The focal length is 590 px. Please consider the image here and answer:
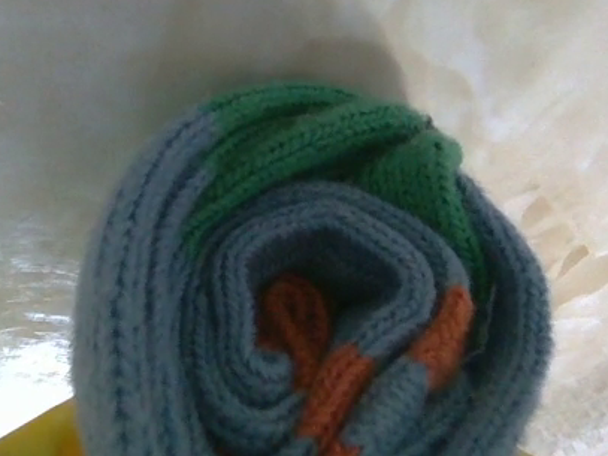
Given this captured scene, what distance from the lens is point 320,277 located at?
80 mm

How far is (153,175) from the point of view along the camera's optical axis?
0.07 m

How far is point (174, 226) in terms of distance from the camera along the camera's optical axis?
67 mm

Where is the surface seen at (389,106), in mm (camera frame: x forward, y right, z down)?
(79, 11, -16)

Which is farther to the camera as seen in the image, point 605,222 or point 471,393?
point 605,222

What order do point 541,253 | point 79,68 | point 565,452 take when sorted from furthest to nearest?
point 565,452
point 541,253
point 79,68

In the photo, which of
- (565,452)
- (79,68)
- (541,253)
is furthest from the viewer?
(565,452)

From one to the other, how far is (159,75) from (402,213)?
35mm

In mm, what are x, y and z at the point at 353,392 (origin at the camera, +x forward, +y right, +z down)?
(69, 5, 19)

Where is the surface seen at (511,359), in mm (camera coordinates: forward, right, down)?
(72, 24, 15)

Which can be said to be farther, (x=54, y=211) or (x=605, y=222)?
(x=605, y=222)

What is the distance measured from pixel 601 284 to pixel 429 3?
0.456 ft

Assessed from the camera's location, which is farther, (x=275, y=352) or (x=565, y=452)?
(x=565, y=452)

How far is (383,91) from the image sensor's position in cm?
8.4

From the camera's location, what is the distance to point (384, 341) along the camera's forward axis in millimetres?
71

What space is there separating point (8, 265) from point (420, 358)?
5.8 centimetres

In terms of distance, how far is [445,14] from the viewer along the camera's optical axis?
0.08 meters

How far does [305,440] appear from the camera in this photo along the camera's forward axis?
2.62 inches

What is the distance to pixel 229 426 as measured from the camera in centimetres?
6.6

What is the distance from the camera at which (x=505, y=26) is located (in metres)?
0.08

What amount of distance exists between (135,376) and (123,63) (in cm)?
3.4

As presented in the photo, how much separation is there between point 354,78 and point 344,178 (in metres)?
0.01

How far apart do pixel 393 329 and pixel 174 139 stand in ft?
0.11
